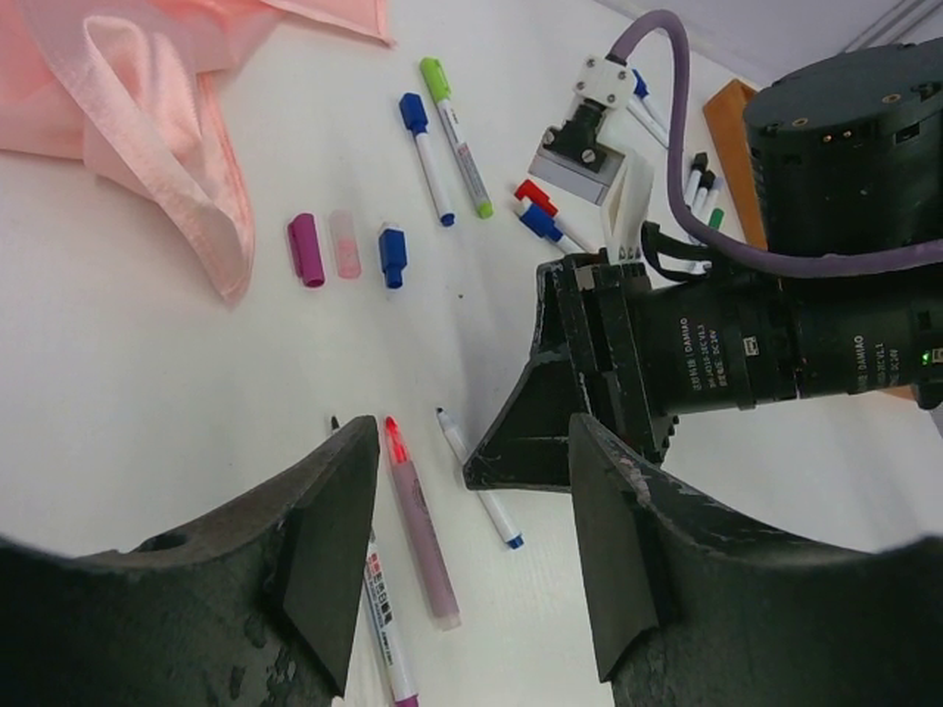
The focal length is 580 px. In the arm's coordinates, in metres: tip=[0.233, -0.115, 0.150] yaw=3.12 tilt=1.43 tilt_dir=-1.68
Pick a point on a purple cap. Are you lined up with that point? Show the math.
Purple cap: pixel (302, 234)
Going straight down, the gripper lands at: (313, 535)
Error right in the image: about -0.031 m
Error up in the image: about 0.153 m
Image right, in the arm's axes = (cos(yaw), sin(yaw)) = (cos(3.12), sin(3.12)) = (-1.000, 0.022)
Image up, in the arm's axes = (-sin(yaw), cos(yaw)) = (-0.022, -1.000)
Move = error right * image right + error up * image up = -0.031 * (-1.000, 0.022) + 0.153 * (-0.022, -1.000) = (0.028, -0.154) m
Target = tip + move = (0.233, -0.115) + (0.028, -0.154) = (0.261, -0.269) m
Distance to move = sqrt(0.028^2 + (-0.154)^2) = 0.157 m
Lined up (within 0.02 m)? 0.157 >= 0.02, so no
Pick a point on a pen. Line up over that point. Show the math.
Pen: pixel (430, 67)
Going straight down, the gripper lands at: (313, 535)
Error right in the image: about 0.035 m
Error up in the image: about 0.345 m
Image right, in the arm's axes = (cos(yaw), sin(yaw)) = (cos(3.12), sin(3.12)) = (-1.000, 0.022)
Image up, in the arm's axes = (-sin(yaw), cos(yaw)) = (-0.022, -1.000)
Move = error right * image right + error up * image up = 0.035 * (-1.000, 0.022) + 0.345 * (-0.022, -1.000) = (-0.043, -0.344) m
Target = tip + move = (0.233, -0.115) + (-0.043, -0.344) = (0.190, -0.459) m
Distance to move = sqrt((-0.043)^2 + (-0.344)^2) = 0.347 m
Lined up before moving (within 0.02 m)? 0.347 >= 0.02, so no
